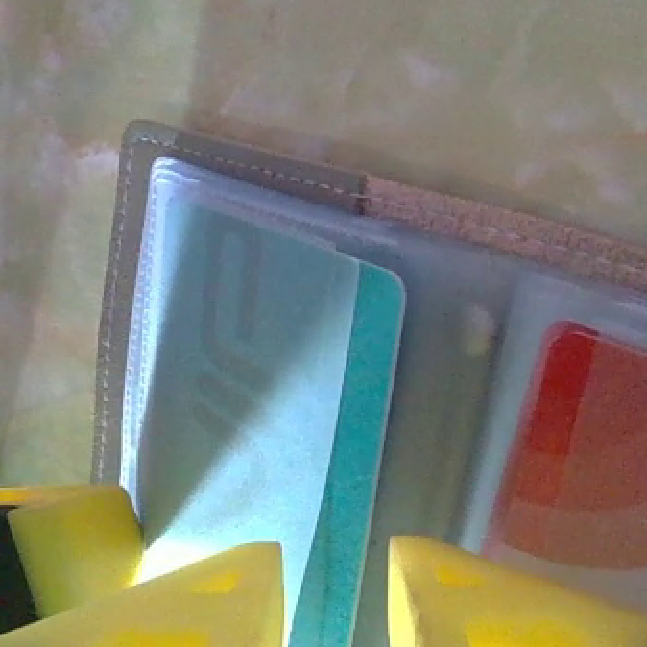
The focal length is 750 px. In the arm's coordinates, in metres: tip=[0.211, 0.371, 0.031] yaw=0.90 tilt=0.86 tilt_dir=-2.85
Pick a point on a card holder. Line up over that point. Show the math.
Card holder: at (281, 177)
Spot straight below the gripper: (425, 539)
Offset right in the image ≈ -0.027 m
Offset up in the image ≈ 0.055 m
Image right, in the arm's axes = (cos(yaw), sin(yaw)) = (cos(0.90), sin(0.90)) = (0.622, 0.783)
Image up, in the arm's axes = (-sin(yaw), cos(yaw)) = (-0.783, 0.622)
Move = offset right × image right + offset up × image up = -0.027 × (0.622, 0.783) + 0.055 × (-0.783, 0.622) = (-0.060, 0.013) m
Goal = tip + move = (0.211, 0.371) + (-0.060, 0.013) = (0.151, 0.384) m
Distance to move = √((-0.060)² + 0.013²) = 0.061 m
Already lined up (within 0.02 m)? 0.061 ≥ 0.02, so no
